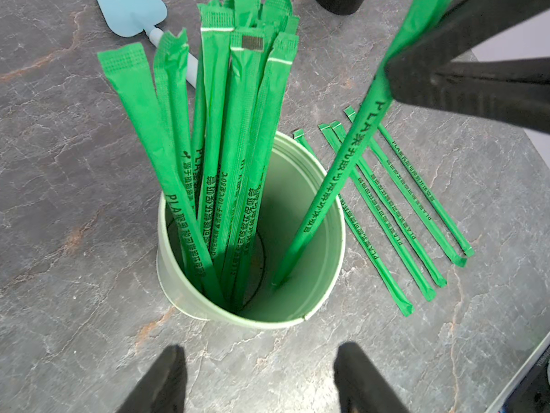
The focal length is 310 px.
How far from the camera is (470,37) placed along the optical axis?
0.081 metres

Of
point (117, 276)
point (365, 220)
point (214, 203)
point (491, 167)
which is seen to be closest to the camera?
point (214, 203)

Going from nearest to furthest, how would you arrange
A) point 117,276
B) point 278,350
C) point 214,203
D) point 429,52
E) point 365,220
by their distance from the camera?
point 429,52
point 214,203
point 117,276
point 278,350
point 365,220

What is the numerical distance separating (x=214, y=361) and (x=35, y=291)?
161 mm

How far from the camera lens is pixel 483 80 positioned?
0.289ft

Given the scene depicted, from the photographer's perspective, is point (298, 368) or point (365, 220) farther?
point (365, 220)

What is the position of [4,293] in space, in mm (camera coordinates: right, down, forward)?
(-218, 65, 240)

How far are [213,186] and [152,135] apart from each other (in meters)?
0.043

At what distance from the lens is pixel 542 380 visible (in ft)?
1.312

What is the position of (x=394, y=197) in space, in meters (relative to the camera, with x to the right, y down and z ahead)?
(0.153, -0.013, 0.411)

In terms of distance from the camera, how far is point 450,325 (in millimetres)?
386

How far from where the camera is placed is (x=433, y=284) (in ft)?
1.295

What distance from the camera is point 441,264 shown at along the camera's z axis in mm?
406

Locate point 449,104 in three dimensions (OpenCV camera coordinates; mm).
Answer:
(50, -28, 91)

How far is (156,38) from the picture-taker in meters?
0.335

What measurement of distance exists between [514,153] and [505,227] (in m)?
0.139

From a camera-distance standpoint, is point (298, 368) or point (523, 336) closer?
point (298, 368)

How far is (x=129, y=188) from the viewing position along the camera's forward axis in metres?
0.295

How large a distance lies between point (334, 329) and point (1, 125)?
14.72 inches

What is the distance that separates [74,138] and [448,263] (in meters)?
0.451

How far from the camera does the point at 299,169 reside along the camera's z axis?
18.8cm

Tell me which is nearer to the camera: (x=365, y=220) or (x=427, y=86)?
(x=427, y=86)

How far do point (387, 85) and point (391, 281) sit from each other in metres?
0.312
